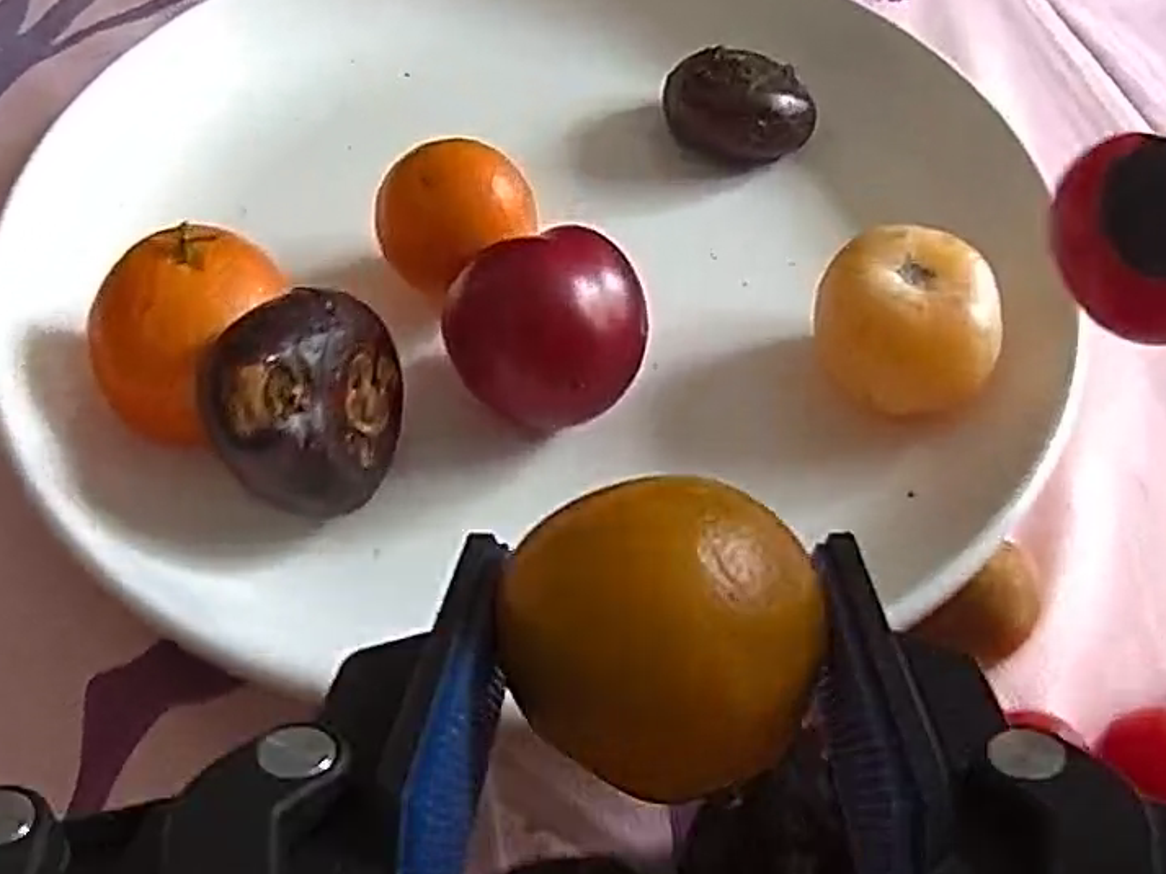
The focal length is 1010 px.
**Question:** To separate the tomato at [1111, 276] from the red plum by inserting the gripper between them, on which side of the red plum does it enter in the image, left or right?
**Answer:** right

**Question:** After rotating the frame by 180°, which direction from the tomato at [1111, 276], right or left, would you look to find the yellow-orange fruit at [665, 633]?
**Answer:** right

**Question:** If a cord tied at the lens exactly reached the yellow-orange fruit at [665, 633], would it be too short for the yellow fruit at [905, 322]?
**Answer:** yes

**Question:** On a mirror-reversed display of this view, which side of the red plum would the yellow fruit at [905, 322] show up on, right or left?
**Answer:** left

